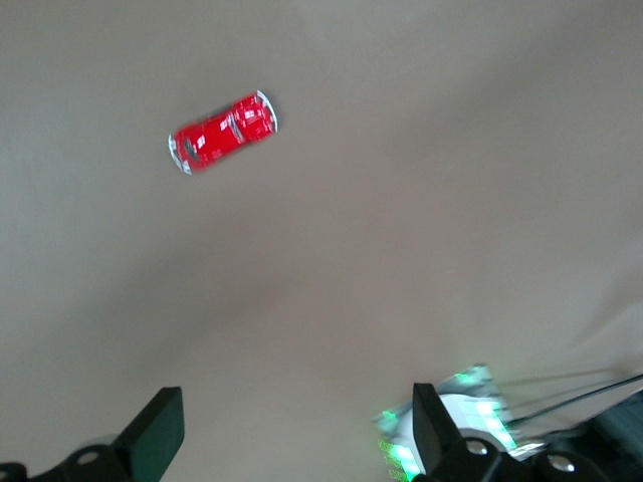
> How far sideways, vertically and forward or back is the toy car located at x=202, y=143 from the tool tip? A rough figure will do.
left: 12 centimetres, up: 15 centimetres and forward: 27 centimetres
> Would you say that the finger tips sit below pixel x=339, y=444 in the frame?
no
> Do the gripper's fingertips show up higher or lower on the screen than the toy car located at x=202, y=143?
lower
